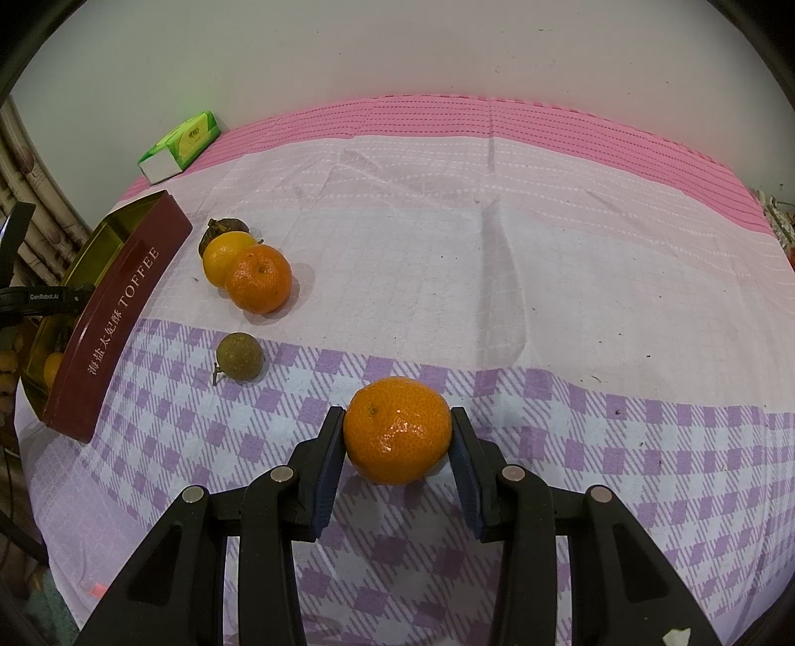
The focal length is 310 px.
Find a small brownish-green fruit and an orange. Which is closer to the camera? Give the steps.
Small brownish-green fruit: at (238, 355), depth: about 13.3 cm
Orange: at (396, 425), depth: about 9.4 cm
Comparison: 9.4 < 13.3
Closer to the camera: orange
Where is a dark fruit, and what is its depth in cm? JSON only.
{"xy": [216, 227], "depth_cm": 18.3}
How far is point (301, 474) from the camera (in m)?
0.078
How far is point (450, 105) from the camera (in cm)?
29.3
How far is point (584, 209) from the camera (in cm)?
17.8
